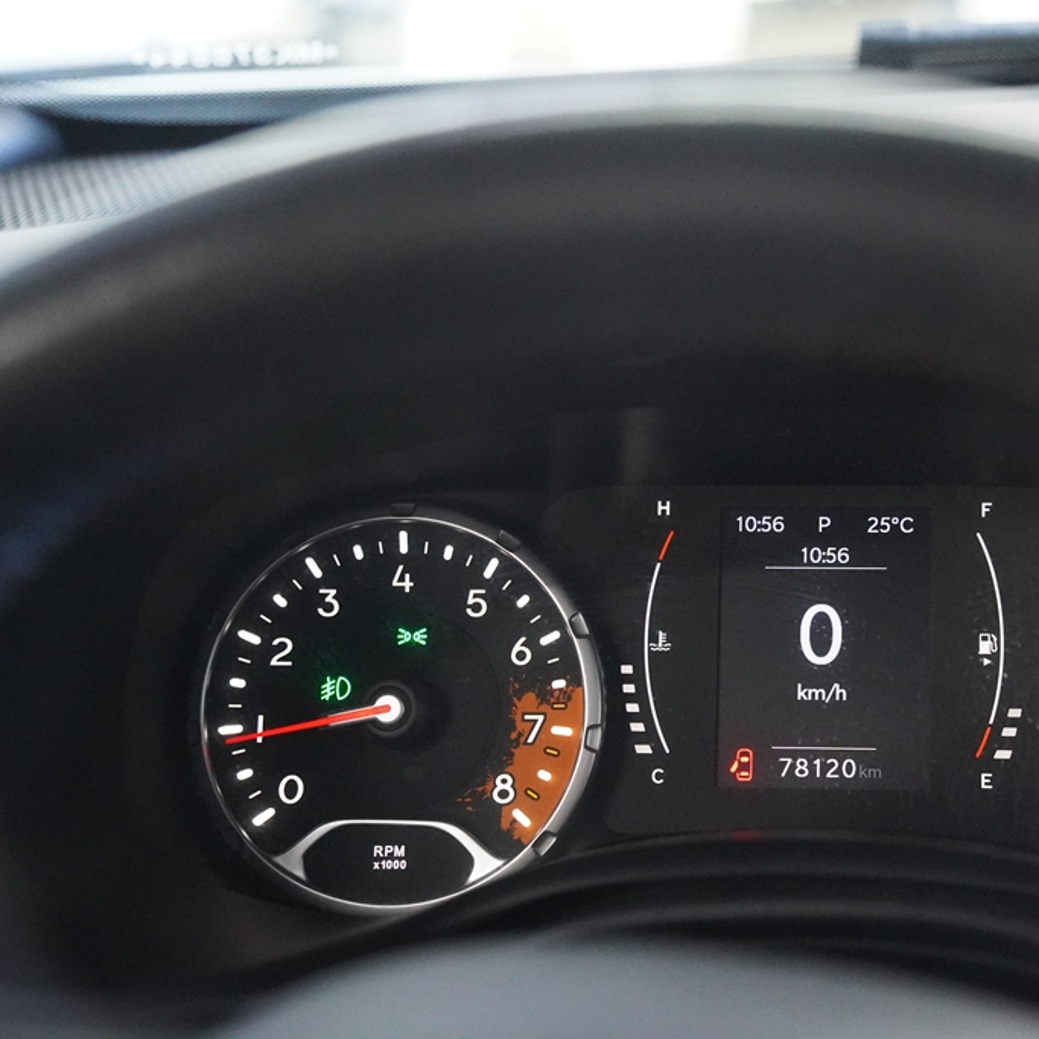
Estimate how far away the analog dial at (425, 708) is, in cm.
61.0
